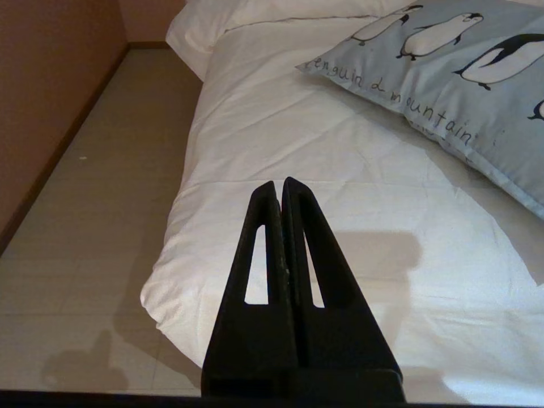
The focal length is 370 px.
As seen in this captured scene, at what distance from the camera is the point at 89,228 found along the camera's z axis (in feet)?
3.938

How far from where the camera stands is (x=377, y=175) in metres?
0.529

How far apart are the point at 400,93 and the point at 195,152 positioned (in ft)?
1.079

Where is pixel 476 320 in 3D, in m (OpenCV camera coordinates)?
(0.219, 0.126, 0.407)

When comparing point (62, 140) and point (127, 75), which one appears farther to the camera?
point (127, 75)

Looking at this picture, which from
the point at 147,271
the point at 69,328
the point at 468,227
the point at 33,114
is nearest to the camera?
the point at 468,227

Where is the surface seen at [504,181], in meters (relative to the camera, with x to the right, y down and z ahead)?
(0.277, -0.027, 0.458)

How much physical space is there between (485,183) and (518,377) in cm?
25.0

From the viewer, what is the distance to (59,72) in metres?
1.448

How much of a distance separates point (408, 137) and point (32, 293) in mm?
1078

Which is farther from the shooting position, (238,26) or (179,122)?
(179,122)

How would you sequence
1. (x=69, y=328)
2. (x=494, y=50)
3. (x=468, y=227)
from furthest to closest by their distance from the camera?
(x=69, y=328) > (x=494, y=50) > (x=468, y=227)

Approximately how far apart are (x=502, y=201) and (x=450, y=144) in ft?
0.327

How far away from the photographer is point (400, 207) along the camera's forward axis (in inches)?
19.14

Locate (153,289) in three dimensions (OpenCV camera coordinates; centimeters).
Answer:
(-15.1, 10.8, 45.6)

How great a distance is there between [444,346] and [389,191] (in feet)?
0.665

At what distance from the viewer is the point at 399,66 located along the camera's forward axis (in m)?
0.580

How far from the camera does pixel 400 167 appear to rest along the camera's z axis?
1.781ft

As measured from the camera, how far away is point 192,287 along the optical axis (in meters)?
0.435

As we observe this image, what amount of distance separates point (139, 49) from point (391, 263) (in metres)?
2.216

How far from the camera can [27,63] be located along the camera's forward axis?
1.247 metres

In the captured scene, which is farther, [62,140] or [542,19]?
[62,140]

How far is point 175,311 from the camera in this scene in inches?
17.81
